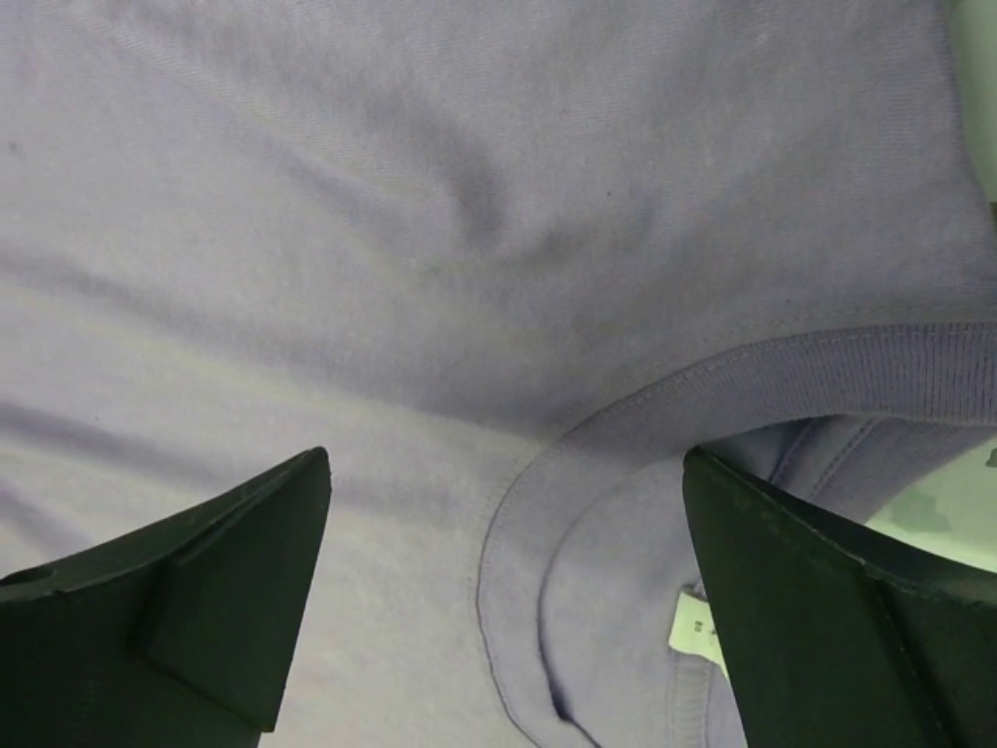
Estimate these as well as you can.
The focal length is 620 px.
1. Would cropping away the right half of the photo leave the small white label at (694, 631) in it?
No
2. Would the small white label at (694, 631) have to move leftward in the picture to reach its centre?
Yes
